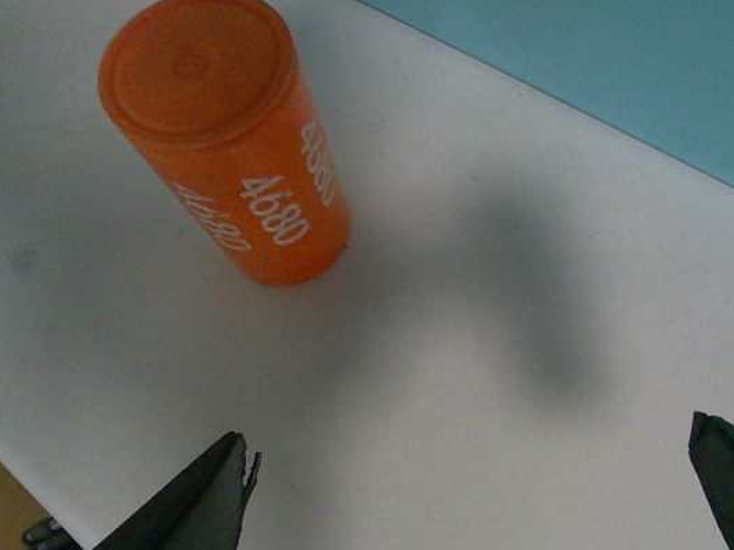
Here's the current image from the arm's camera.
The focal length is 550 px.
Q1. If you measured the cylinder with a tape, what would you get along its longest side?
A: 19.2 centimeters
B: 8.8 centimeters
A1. B

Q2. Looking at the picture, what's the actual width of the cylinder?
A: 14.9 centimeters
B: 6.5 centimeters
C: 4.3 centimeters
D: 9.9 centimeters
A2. C

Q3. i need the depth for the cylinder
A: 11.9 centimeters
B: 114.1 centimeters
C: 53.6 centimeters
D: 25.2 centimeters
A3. A

